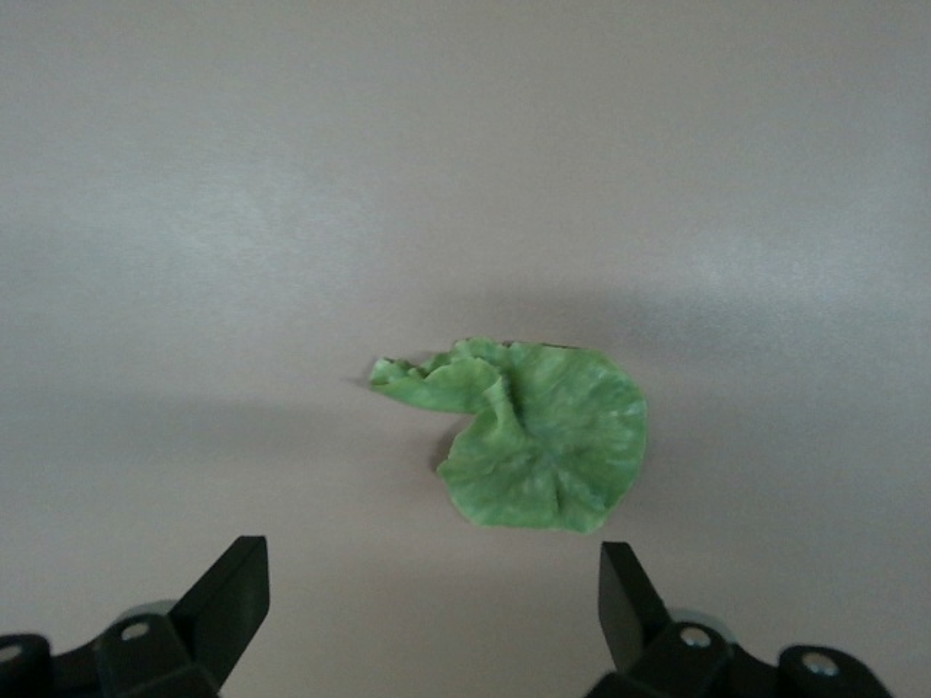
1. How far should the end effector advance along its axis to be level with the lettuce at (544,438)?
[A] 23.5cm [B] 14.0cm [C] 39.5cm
[B]
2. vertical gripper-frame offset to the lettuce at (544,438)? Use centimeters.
0.5cm up.
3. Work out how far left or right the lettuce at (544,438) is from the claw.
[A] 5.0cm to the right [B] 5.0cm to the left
[A]
